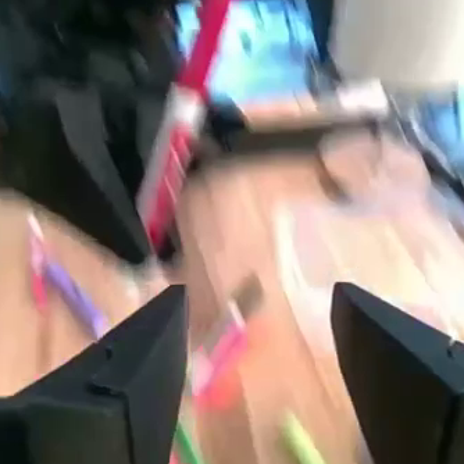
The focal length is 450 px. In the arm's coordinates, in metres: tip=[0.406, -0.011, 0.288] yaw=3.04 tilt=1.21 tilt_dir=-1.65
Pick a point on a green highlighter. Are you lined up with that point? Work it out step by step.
Green highlighter: at (299, 439)
Spot straight below the gripper: below the picture
Offset right in the picture ≈ 0.038 m
Offset up in the picture ≈ 0.086 m
Picture right, in the arm's axes = (cos(yaw), sin(yaw)) = (cos(3.04), sin(3.04)) = (-0.995, 0.101)
Picture up, in the arm's axes = (-sin(yaw), cos(yaw)) = (-0.101, -0.995)
Move = offset right · picture right + offset up · picture up = 0.038 · (-0.995, 0.101) + 0.086 · (-0.101, -0.995) = (-0.046, -0.082) m
Goal = tip + move = (0.406, -0.011) + (-0.046, -0.082) = (0.360, -0.093) m
Length of the move = √((-0.046)² + (-0.082)²) = 0.094 m
Lined up (within 0.02 m)? 0.094 ≥ 0.02, so no
